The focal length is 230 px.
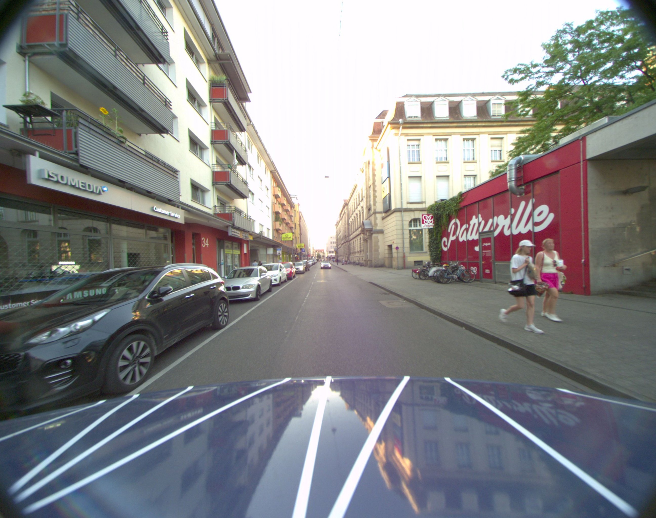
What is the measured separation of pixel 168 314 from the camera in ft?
12.4

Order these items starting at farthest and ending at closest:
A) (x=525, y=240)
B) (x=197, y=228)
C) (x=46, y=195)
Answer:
(x=197, y=228)
(x=525, y=240)
(x=46, y=195)

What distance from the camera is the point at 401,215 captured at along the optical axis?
90.2 feet

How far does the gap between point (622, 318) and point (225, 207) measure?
20687mm

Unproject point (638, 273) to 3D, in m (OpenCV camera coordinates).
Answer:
(9.54, 0.36, 7.11)

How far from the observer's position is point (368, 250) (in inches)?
1362

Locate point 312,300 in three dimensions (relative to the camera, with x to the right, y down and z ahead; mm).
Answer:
(-678, 1613, 9539)

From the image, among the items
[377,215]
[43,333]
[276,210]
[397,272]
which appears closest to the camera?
[43,333]

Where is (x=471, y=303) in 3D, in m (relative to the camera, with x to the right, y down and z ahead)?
(4.66, 1.38, 7.55)

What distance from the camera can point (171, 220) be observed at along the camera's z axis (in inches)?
369

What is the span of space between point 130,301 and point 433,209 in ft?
55.3

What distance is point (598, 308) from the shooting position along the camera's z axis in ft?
19.8

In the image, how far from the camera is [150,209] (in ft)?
27.1

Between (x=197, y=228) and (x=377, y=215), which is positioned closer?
(x=197, y=228)

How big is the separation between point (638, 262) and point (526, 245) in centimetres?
282

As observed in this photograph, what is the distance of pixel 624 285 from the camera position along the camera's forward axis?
7.06 meters

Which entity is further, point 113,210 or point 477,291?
point 477,291

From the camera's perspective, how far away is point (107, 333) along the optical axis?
2785 mm

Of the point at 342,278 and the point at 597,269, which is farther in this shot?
the point at 342,278

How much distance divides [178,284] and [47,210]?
17.5 feet

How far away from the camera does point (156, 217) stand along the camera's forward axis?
28.0ft

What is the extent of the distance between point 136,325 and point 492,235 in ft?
44.2

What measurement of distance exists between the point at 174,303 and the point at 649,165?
44.3 ft
